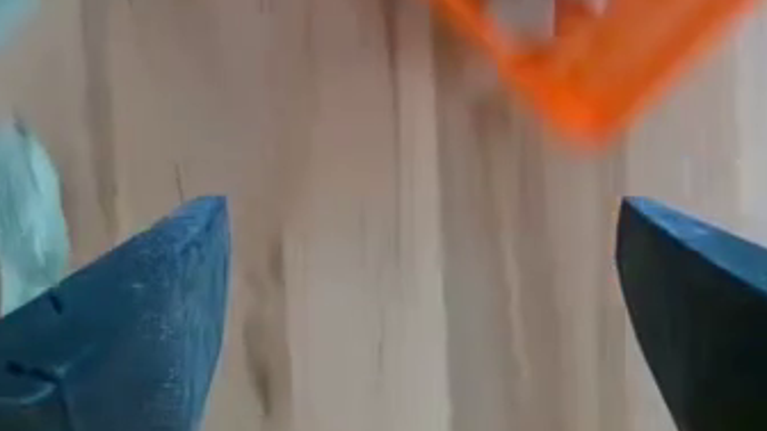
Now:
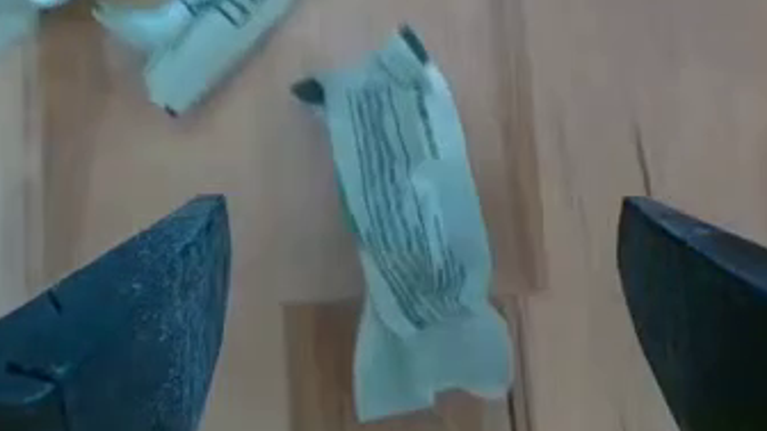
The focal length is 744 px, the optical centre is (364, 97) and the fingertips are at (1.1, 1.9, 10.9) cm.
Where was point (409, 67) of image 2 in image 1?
[20, 144]
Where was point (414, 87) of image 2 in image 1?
[25, 157]
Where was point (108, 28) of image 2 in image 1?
out of view
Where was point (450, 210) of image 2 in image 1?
[48, 229]
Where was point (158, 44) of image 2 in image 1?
out of view
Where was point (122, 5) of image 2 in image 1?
out of view
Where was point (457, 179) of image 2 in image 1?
[52, 210]
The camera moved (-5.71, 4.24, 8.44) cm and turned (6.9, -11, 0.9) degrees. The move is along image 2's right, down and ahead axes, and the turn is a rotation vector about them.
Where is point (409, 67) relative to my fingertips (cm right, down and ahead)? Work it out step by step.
Match in image 1: (20, 144)
Lens distortion: small
Corrected for the turn = (20, 144) rotated by (-6.9, 11, -0.9) degrees = (179, 233)
Shift in x = 179 - 409 = -230 px
Pixels from centre = 179 - 364 = -185 px
Depth = (focal length * move right - pixels from centre * move ahead) / shift = (744 * (-5.71) - (-185) * 8.44) / (-230) = (-4248.24 - (-1561.4)) / (-230) = -2686.84 / (-230) = 11.7 cm
Right of the camera = (x - centre x) * depth / focal length = (409 - 364) * 11.7 / 744 = 0.7 cm
Down from the camera = (y - centre y) * depth / focal length = (67 - 97) * 11.7 / 744 = -0.5 cm
From the fingertips = (right, down, depth) - fingertips = (0.7, -0.5, 11.7) - (1.1, 1.9, 10.9) = (-0.4, -2.4, 0.8) cm
Is that point where the fingertips would close? no
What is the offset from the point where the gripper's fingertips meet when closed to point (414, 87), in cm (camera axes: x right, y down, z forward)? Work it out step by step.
Match in image 1: (25, 157)
Lens distortion: small
Corrected for the turn = (25, 157) rotated by (-6.9, 11, -0.9) degrees = (183, 246)
Shift in x = 183 - 414 = -231 px
Pixels from centre = 183 - 364 = -181 px
Depth = (focal length * move right - pixels from centre * move ahead) / shift = (744 * (-5.71) - (-181) * 8.44) / (-231) = (-4248.24 - (-1527.64)) / (-231) = -2720.6 / (-231) = 11.8 cm
Right of the camera = (x - centre x) * depth / focal length = (414 - 364) * 11.8 / 744 = 0.8 cm
Down from the camera = (y - centre y) * depth / focal length = (87 - 97) * 11.8 / 744 = -0.2 cm
From the fingertips = (right, down, depth) - fingertips = (0.8, -0.2, 11.8) - (1.1, 1.9, 10.9) = (-0.3, -2.1, 0.9) cm
Is that point where the fingertips would close? no
